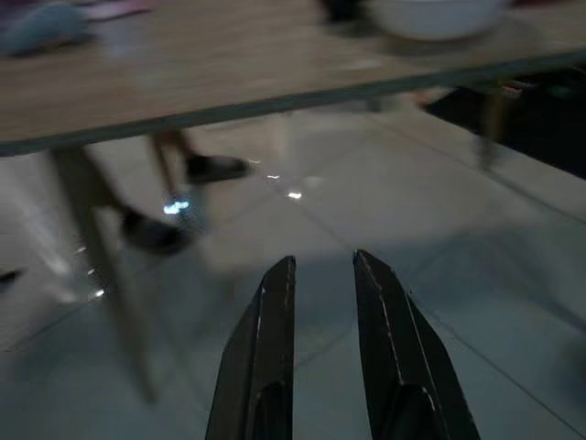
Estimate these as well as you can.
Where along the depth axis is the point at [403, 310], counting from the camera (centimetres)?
8.0 centimetres
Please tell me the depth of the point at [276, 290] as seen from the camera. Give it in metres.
0.088 metres
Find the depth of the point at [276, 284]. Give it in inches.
3.6 inches
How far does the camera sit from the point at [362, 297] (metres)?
0.098 metres
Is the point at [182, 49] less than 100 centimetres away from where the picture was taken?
Yes
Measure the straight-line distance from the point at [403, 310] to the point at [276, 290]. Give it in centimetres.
2.9 centimetres
